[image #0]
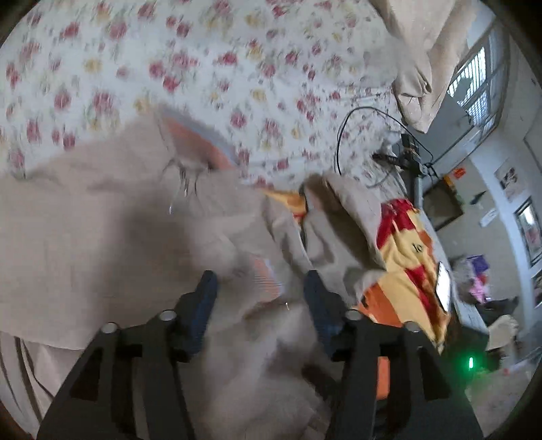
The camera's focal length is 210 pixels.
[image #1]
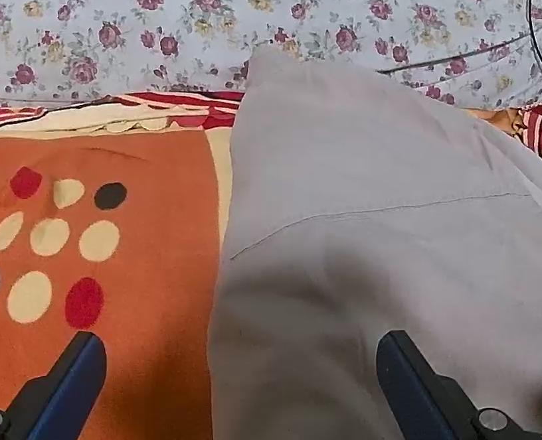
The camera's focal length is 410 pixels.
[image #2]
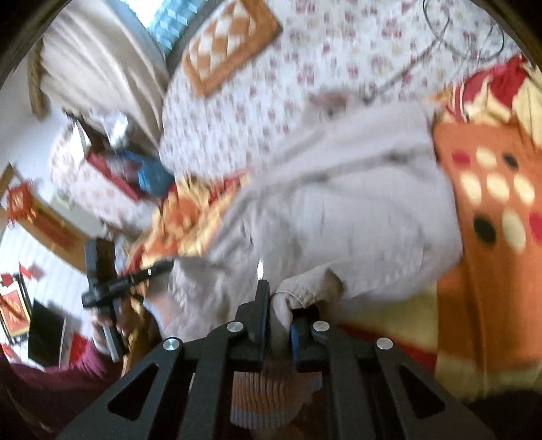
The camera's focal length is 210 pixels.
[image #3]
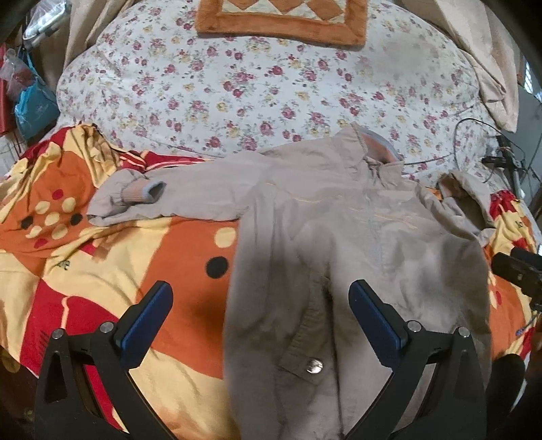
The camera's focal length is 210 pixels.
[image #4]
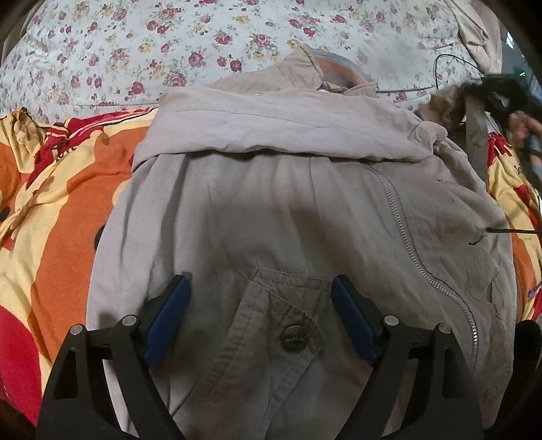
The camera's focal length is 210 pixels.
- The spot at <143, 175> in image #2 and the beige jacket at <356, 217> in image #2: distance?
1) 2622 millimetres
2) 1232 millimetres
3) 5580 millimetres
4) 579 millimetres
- 2) 1232 millimetres
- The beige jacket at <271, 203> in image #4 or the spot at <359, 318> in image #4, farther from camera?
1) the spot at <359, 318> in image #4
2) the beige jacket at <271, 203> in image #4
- 2) the beige jacket at <271, 203> in image #4
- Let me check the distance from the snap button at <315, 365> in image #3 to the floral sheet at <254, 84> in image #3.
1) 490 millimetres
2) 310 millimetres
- 1) 490 millimetres
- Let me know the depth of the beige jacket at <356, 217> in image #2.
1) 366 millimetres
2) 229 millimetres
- 2) 229 millimetres
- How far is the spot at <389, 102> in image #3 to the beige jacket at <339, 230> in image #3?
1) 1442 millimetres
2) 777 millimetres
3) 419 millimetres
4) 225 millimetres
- 3) 419 millimetres
